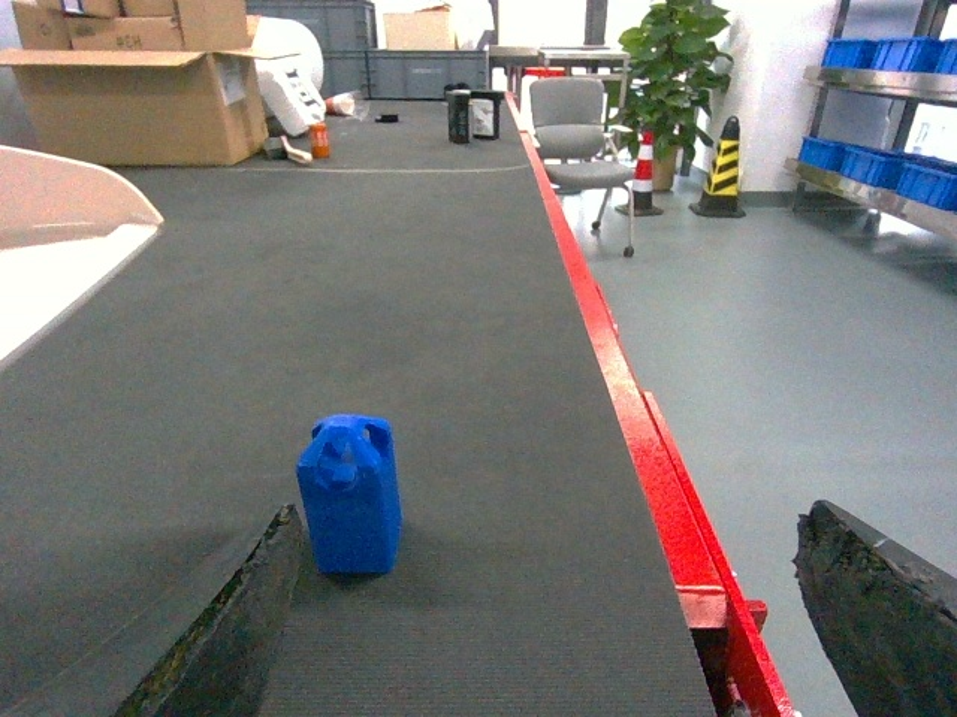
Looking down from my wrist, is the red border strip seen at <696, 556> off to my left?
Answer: No
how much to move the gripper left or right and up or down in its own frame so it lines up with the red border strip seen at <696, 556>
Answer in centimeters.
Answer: The in-plane displacement from the gripper axis to the red border strip seen at <696, 556> amounts to 11.9 centimeters to the right and 22.2 centimeters down.
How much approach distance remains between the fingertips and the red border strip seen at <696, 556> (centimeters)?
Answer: To be level with the red border strip seen at <696, 556>, the gripper must still advance 19.4 centimeters.
